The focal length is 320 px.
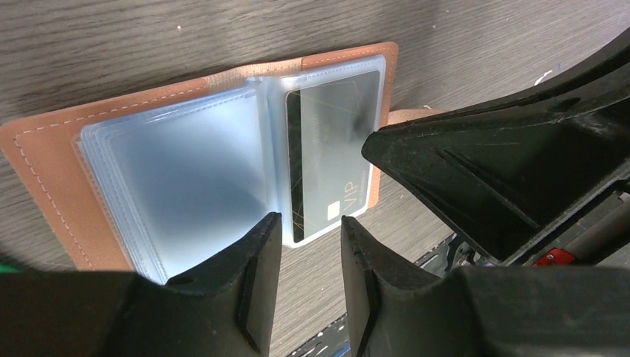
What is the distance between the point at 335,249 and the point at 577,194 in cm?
14.9

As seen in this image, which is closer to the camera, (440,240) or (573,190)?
(573,190)

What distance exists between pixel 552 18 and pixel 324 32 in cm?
22.6

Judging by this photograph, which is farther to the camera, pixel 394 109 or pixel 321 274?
pixel 321 274

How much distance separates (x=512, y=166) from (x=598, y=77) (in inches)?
1.69

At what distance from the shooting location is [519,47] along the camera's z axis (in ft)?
0.80

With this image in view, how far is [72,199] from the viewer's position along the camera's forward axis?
0.351 feet

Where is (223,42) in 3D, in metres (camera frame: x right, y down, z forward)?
(-0.033, -0.050, 0.116)

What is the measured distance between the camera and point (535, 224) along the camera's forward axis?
4.72 inches

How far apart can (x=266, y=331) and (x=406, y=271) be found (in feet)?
0.17

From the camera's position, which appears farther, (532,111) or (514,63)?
(514,63)

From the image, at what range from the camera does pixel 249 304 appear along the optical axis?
0.241ft

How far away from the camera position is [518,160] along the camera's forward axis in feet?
0.40

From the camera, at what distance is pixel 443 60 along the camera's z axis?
0.646ft

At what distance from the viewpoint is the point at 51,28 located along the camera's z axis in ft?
0.29

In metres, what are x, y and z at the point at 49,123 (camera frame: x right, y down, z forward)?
(-0.080, -0.017, 0.095)

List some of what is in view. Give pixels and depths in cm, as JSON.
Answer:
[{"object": "dark card", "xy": [327, 155], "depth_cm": 16.0}]

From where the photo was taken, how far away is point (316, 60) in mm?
141
